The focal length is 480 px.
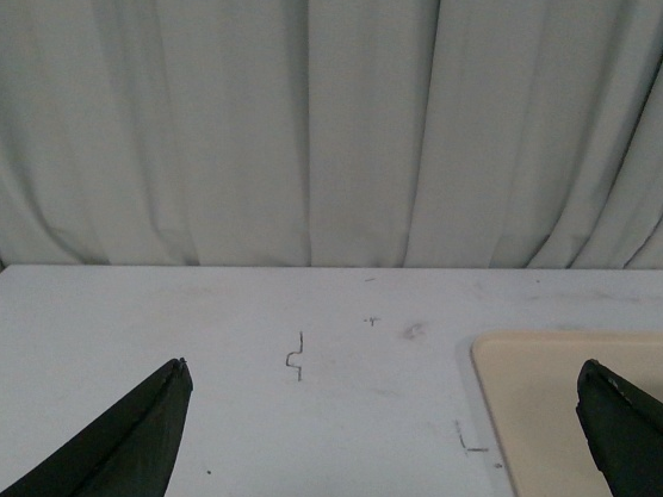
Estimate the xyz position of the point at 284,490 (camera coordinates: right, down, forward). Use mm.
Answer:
(-35, 182, 350)

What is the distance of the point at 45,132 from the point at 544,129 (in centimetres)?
54.0

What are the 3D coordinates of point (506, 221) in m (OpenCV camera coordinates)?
(0.211, -0.033, 0.575)

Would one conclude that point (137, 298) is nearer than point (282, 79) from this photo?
No

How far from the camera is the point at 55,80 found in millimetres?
476

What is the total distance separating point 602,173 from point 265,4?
0.40 metres

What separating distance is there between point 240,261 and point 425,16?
0.35 metres

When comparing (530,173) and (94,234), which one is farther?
(94,234)

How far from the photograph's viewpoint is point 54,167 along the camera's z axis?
1.786 ft

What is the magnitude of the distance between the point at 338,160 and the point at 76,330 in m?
0.34

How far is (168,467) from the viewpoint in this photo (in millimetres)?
90

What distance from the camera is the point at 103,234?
23.36 inches

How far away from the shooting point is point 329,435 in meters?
0.39

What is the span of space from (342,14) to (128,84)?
0.744ft

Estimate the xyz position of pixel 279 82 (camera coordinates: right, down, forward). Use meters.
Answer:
(-0.052, -0.165, 0.480)

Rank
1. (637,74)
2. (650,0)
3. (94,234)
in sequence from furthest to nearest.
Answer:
(94,234), (637,74), (650,0)

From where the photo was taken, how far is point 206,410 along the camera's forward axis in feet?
1.37

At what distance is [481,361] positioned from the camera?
1.542 ft

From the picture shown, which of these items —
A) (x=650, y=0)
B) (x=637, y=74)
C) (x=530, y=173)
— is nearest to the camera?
(x=650, y=0)

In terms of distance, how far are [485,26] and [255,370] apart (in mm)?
390

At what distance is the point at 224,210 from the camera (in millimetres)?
565

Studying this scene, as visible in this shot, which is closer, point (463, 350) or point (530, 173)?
point (463, 350)

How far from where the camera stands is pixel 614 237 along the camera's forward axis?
583 mm
